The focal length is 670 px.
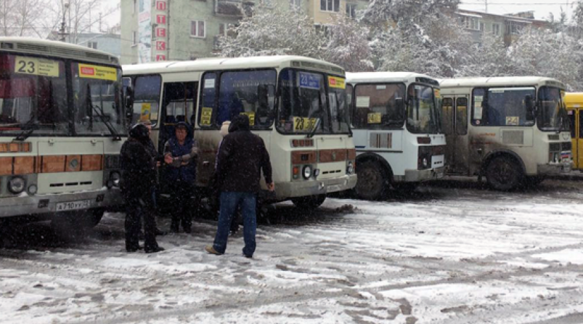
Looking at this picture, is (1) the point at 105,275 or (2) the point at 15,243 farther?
(2) the point at 15,243

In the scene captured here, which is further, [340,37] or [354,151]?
[340,37]

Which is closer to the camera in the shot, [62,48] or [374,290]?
[374,290]

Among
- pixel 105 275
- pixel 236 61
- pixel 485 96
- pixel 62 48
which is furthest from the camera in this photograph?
pixel 485 96

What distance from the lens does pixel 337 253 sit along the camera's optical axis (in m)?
8.86

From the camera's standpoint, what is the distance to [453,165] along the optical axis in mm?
17500

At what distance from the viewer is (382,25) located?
44.8m

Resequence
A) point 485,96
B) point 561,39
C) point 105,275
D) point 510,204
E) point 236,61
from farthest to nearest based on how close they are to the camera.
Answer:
1. point 561,39
2. point 485,96
3. point 510,204
4. point 236,61
5. point 105,275

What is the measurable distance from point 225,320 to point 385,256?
10.9 ft

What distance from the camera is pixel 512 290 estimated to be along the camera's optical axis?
22.7 feet

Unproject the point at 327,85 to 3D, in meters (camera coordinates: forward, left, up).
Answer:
(11.82, -0.63, 1.35)

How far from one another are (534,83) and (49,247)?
12.1 m

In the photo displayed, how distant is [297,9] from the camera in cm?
4016

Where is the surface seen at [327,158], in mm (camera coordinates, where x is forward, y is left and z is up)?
(11711, -628, 62)

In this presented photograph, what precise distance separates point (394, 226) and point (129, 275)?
5.19 meters

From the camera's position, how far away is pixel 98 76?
32.3 ft

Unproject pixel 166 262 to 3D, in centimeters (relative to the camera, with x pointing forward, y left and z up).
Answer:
(826, 154, -123)

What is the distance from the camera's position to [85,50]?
9.63 metres

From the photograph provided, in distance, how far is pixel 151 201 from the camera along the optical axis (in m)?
8.89

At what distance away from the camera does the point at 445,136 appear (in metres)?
17.7

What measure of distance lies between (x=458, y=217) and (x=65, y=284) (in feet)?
25.2

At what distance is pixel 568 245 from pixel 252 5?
4103cm

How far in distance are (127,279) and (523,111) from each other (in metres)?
12.2
